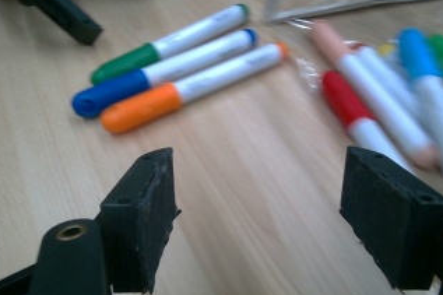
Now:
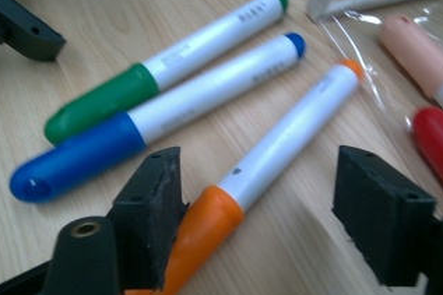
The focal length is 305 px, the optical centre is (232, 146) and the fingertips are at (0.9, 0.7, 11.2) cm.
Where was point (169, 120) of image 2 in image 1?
[166, 74]
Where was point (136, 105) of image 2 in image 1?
[146, 65]
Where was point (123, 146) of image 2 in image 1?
[137, 86]
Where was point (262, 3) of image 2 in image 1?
[231, 11]
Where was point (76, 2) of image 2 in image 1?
[107, 10]
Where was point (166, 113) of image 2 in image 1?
[165, 69]
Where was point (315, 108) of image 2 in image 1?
[252, 63]
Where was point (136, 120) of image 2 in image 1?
[145, 73]
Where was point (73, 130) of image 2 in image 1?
[107, 77]
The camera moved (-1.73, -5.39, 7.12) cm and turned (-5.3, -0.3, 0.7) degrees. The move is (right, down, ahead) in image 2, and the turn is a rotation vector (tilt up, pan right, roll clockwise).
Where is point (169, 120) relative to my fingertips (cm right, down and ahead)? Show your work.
Same point in image 1: (166, 74)
Lens distortion: small
Corrected for the turn = (166, 74) rotated by (5.3, 0.3, -0.7) degrees = (165, 44)
Shift in y = 44 - 120 = -76 px
Pixels from centre = 44 - 146 = -102 px
Depth = (focal length * move down - pixels from centre * move ahead) / shift = (305 * (-5.39) - (-102) * 7.12) / (-76) = (-1643.95 - (-726.24)) / (-76) = -917.71 / (-76) = 12.1 cm
Right of the camera = (x - centre x) * depth / focal length = (169 - 232) * 12.1 / 305 = -2.5 cm
Down from the camera = (y - centre y) * depth / focal length = (120 - 146) * 12.1 / 305 = -1.0 cm
From the fingertips = (right, down, depth) - fingertips = (-2.5, -1.0, 12.1) - (0.9, 0.7, 11.2) = (-3.4, -1.7, 0.9) cm
Between the fingers? maybe
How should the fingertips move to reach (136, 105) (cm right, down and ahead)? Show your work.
Same point in image 1: (146, 65)
Lens distortion: small
Corrected for the turn = (146, 65) rotated by (5.3, 0.3, -0.7) degrees = (144, 35)
Shift in y = 35 - 105 = -70 px
Pixels from centre = 35 - 146 = -111 px
Depth = (focal length * move down - pixels from centre * move ahead) / shift = (305 * (-5.39) - (-111) * 7.12) / (-70) = (-1643.95 - (-790.32)) / (-70) = -853.63 / (-70) = 12.2 cm
Right of the camera = (x - centre x) * depth / focal length = (136 - 232) * 12.2 / 305 = -3.8 cm
Down from the camera = (y - centre y) * depth / focal length = (105 - 146) * 12.2 / 305 = -1.6 cm
From the fingertips = (right, down, depth) - fingertips = (-3.8, -1.6, 12.2) - (0.9, 0.7, 11.2) = (-4.7, -2.3, 1.0) cm
Between the fingers? no
